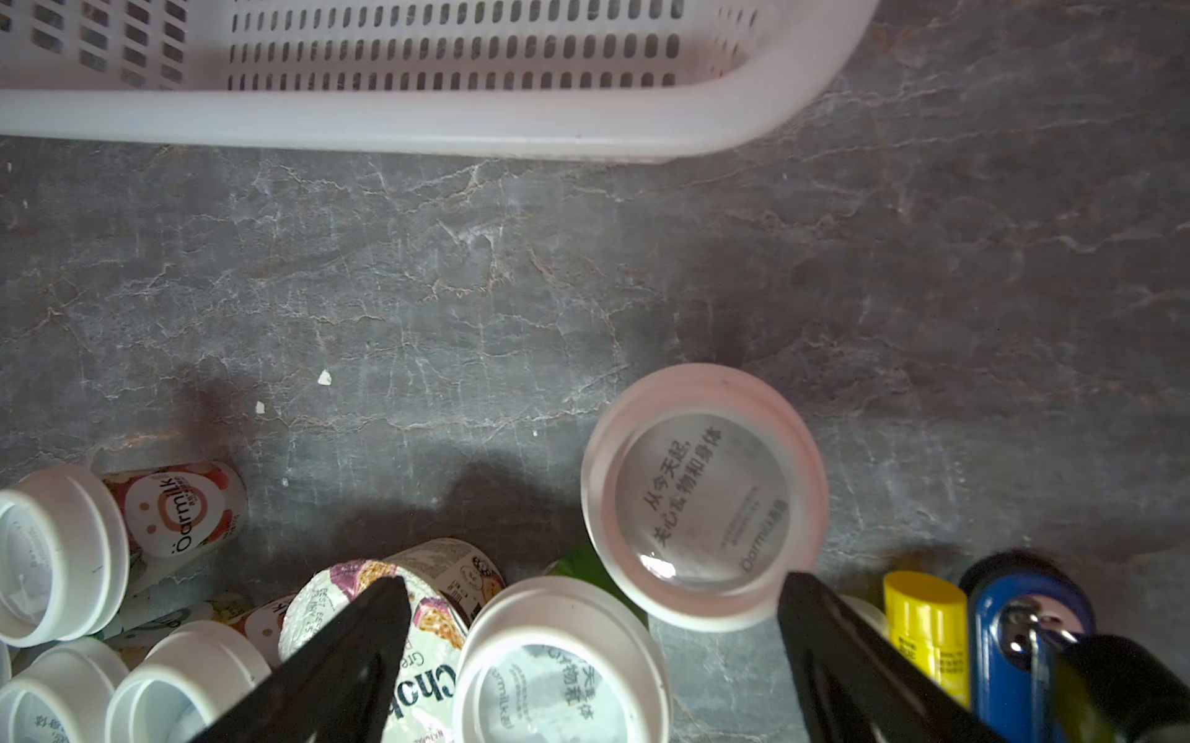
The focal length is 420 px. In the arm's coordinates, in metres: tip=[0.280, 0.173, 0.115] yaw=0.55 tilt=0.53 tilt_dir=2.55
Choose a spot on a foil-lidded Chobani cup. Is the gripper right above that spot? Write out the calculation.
Foil-lidded Chobani cup: at (452, 576)
Spot straight below the gripper: (613, 549)
Error right in the picture ≈ -0.077 m
Error up in the picture ≈ -0.034 m
Picture right, in the arm's axes = (cos(yaw), sin(yaw)) = (cos(0.55), sin(0.55)) = (0.853, 0.523)
Picture up, in the arm's axes = (-sin(yaw), cos(yaw)) = (-0.523, 0.853)
Move = error right × picture right + error up × picture up = -0.077 × (0.853, 0.523) + (-0.034) × (-0.523, 0.853) = (-0.048, -0.069) m
New position = tip + move = (0.280, 0.173) + (-0.048, -0.069) = (0.232, 0.104) m
Distance to move = √((-0.048)² + (-0.069)²) = 0.084 m
Lined up (within 0.02 m)? 0.084 ≥ 0.02, so no
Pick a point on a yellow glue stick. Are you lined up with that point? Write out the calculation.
Yellow glue stick: at (923, 602)
Spot straight below the gripper: (613, 549)
Error right in the picture ≈ 0.106 m
Error up in the picture ≈ -0.030 m
Picture right, in the arm's axes = (cos(yaw), sin(yaw)) = (cos(0.55), sin(0.55)) = (0.853, 0.523)
Picture up, in the arm's axes = (-sin(yaw), cos(yaw)) = (-0.523, 0.853)
Move = error right × picture right + error up × picture up = 0.106 × (0.853, 0.523) + (-0.030) × (-0.523, 0.853) = (0.106, 0.030) m
New position = tip + move = (0.280, 0.173) + (0.106, 0.030) = (0.386, 0.203) m
Distance to move = √(0.106² + 0.030²) = 0.110 m
Lined up (within 0.02 m)? 0.110 ≥ 0.02, so no
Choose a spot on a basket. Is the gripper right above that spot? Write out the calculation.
Basket: at (274, 70)
Spot straight below the gripper: (613, 549)
Error right in the picture ≈ -0.202 m
Error up in the picture ≈ 0.205 m
Picture right, in the arm's axes = (cos(yaw), sin(yaw)) = (cos(0.55), sin(0.55)) = (0.853, 0.523)
Picture up, in the arm's axes = (-sin(yaw), cos(yaw)) = (-0.523, 0.853)
Move = error right × picture right + error up × picture up = -0.202 × (0.853, 0.523) + 0.205 × (-0.523, 0.853) = (-0.280, 0.069) m
New position = tip + move = (0.280, 0.173) + (-0.280, 0.069) = (0.000, 0.242) m
Distance to move = √((-0.280)² + 0.069²) = 0.288 m
Lined up (within 0.02 m)? 0.288 ≥ 0.02, so no
